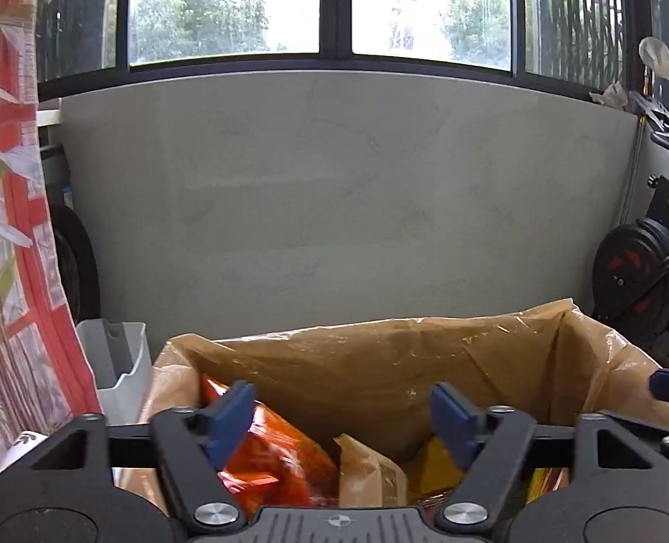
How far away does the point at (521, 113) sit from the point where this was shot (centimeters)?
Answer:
139.5 cm from the camera.
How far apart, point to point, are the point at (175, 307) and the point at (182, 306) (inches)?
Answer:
Roughly 1.1 in in a straight line.
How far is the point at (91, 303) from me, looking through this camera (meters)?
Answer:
Estimated at 1.156 m.
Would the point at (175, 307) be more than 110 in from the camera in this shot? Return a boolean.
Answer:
False
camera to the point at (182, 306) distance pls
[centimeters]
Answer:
Close to 138.8 cm.
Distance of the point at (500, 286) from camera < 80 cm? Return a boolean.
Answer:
False
